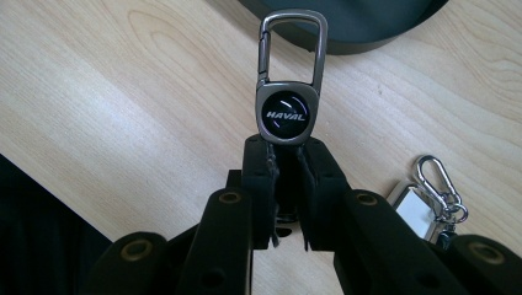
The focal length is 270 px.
- How far is the silver keychain at (430,208) from the round black badge at (285,113)? A rough figure will do.
- 7 in
- Quick one: depth of the silver keychain at (430,208)? A rough figure will do.
- 7 in
- is the round black badge at (285,113) thinner than 1 in across
True or false?
- true
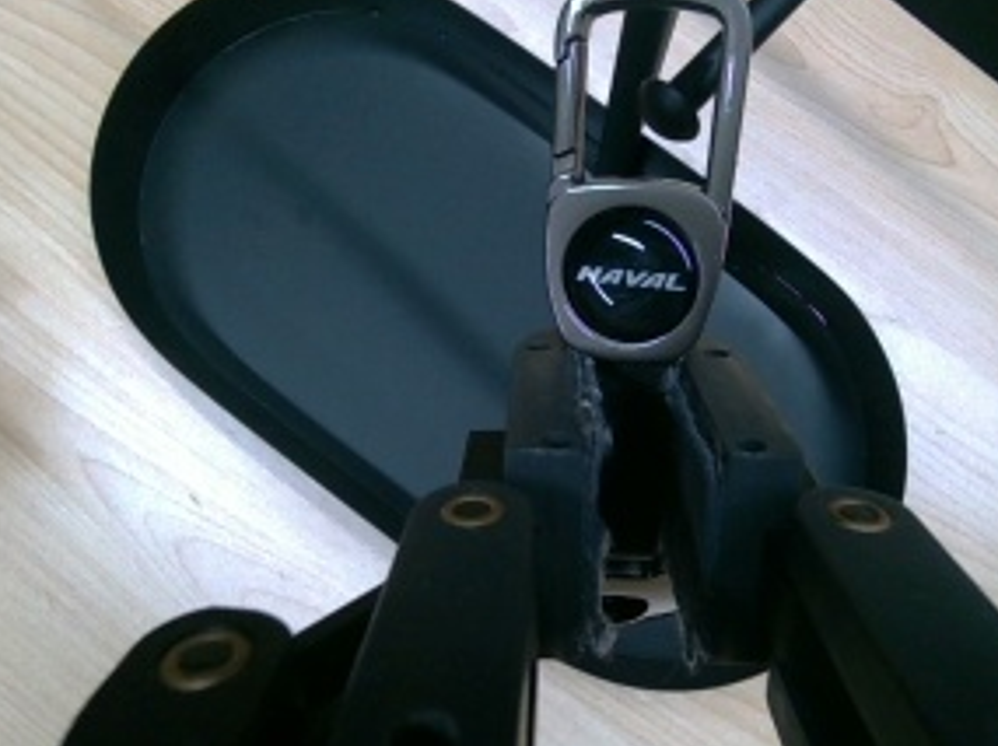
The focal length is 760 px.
- Quick one: depth of the round black badge at (628,271)? A rough figure will do.
- 3 in
